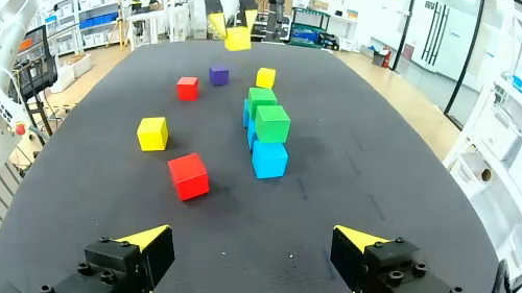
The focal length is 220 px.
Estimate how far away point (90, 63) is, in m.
2.330
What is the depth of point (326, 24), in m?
3.784
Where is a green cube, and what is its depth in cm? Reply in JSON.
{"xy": [273, 122], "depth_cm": 21.9}
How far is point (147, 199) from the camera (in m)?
0.197
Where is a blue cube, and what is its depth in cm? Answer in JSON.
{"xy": [268, 159], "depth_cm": 22.3}
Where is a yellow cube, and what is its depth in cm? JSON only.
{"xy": [152, 130], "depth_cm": 23.3}
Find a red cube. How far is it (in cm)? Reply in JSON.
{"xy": [187, 169], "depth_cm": 19.7}
